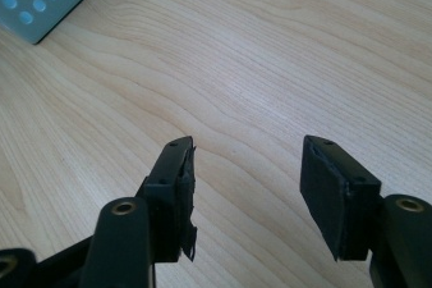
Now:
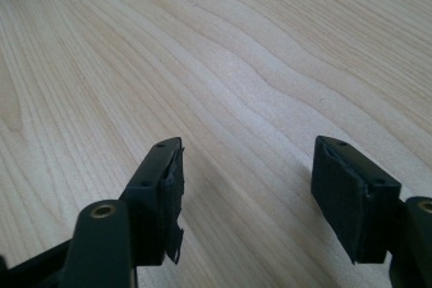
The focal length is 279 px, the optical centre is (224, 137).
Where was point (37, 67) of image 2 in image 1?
[28, 155]
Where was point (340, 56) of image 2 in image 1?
[247, 112]
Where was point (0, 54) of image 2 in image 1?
[0, 149]
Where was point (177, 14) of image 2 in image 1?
[125, 94]
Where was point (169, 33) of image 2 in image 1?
[121, 112]
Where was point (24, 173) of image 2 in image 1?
[31, 241]
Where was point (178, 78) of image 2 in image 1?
[131, 149]
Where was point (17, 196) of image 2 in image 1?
hidden
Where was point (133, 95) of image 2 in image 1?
[100, 168]
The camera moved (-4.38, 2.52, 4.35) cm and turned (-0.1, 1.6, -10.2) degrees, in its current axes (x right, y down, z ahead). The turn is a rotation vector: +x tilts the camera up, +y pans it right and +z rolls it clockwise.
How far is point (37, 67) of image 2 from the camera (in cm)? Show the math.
Match in image 1: (28, 155)
Lens distortion: small
Corrected for the turn = (28, 155) rotated by (0.1, -1.6, 10.2) degrees = (16, 118)
Shift in y = 118 - 67 = 51 px
Pixels from centre = 118 - 137 = -19 px
Depth = (focal length * move down - pixels from centre * move ahead) / shift = (279 * 2.52 - (-19) * 4.35) / 51 = (703.08 - (-82.65)) / 51 = 785.73 / 51 = 15.4 cm
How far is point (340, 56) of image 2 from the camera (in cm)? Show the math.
Match in image 1: (247, 112)
Lens distortion: small
Corrected for the turn = (247, 112) rotated by (0.1, -1.6, 10.2) degrees = (243, 115)
Shift in x = 243 - 340 = -97 px
Pixels from centre = 243 - 224 = 19 px
Depth = (focal length * move right - pixels from centre * move ahead) / shift = (279 * (-4.38) - 19 * 4.35) / (-97) = (-1222.02 - 82.65) / (-97) = -1304.67 / (-97) = 13.5 cm
